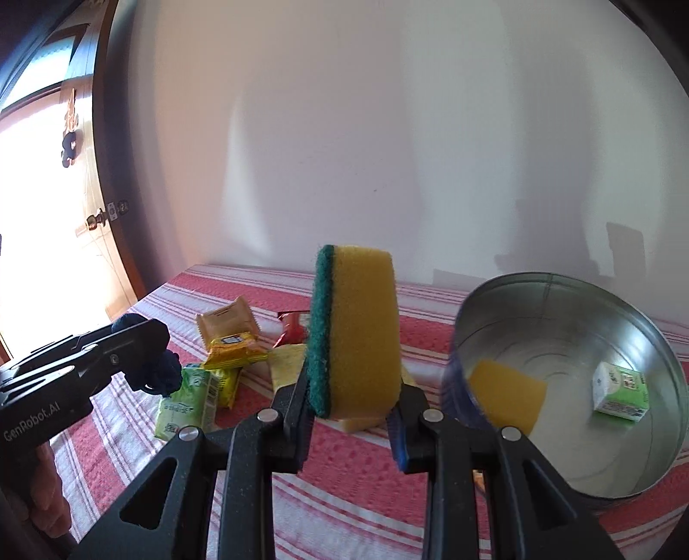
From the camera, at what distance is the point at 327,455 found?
17.5 cm

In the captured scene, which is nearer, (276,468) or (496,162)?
(276,468)

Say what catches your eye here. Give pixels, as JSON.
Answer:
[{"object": "round metal tin", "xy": [602, 482]}, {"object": "small green-white pack", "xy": [619, 390]}]

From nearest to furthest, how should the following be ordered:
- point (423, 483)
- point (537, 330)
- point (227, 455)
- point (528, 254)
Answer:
point (227, 455) < point (423, 483) < point (537, 330) < point (528, 254)

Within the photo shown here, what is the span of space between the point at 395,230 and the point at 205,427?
0.34m

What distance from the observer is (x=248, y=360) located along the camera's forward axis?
234mm

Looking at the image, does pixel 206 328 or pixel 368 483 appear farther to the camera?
pixel 206 328

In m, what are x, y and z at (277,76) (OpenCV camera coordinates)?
(-0.110, -0.349, 0.300)

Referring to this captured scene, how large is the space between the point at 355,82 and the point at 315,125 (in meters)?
0.09

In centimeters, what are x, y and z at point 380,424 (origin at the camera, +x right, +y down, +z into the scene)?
(2.8, 10.4, 19.6)

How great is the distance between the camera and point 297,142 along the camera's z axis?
35.4 cm

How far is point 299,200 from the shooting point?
1.336ft

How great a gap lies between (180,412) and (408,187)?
0.36 metres

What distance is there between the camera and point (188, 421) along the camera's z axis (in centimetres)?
16.9

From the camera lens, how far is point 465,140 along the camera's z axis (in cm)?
26.1

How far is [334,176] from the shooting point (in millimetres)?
362

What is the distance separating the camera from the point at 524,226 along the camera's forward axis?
0.914ft

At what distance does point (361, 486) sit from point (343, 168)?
0.38 metres
